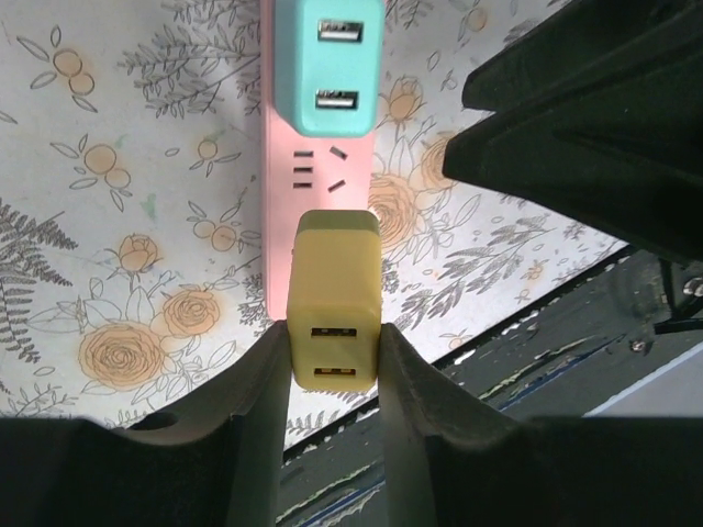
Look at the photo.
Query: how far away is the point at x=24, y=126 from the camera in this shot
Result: 7.0 in
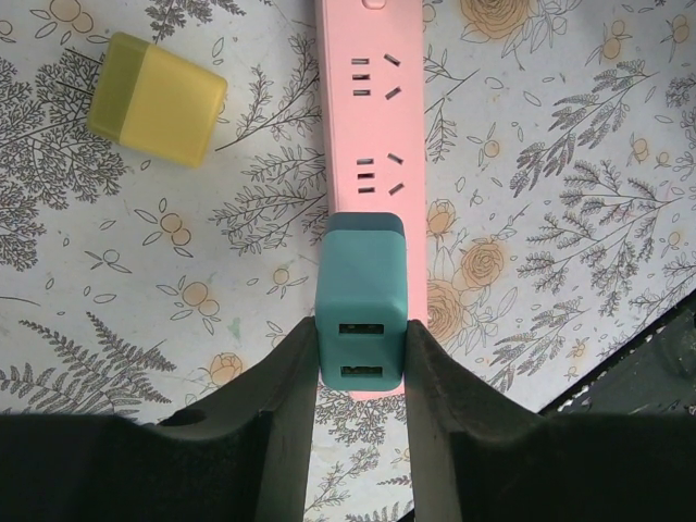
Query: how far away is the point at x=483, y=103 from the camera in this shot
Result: 9.6 in
